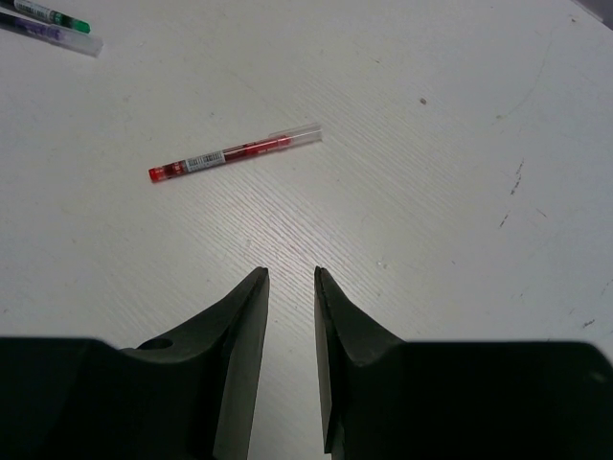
(1) From this vantage point, how far off is the point at (580, 124)?
Options: 151.0 cm | 73.1 cm | 35.4 cm
Solution: 35.4 cm
(2) Estimate the true distance between the point at (376, 123) and the point at (196, 305).
Options: 77.1 cm | 40.4 cm | 21.2 cm
Solution: 21.2 cm
(3) Please report the distance between the lens and the point at (157, 59).
Options: 31.7 cm | 7.2 cm | 66.6 cm | 15.1 cm
Solution: 31.7 cm
(4) Quick one: depth of the point at (273, 80)?
Options: 32.5 cm | 8.9 cm | 17.0 cm
Solution: 32.5 cm
(5) The point at (376, 123) nearer to the lens than the point at (196, 305)?
Options: No | Yes
Solution: No
(6) Can you measure the point at (273, 80) to the point at (580, 124)?
Options: 29.4 cm | 5.0 cm | 16.3 cm | 9.0 cm
Solution: 29.4 cm
(7) Tell me if the point at (105, 57) is nearer to the camera than 20 cm.
Options: Yes | No
Solution: No
(8) Could you work out the distance between the point at (105, 57) and the point at (157, 59)?
Options: 6.3 cm | 2.8 cm | 4.2 cm
Solution: 4.2 cm
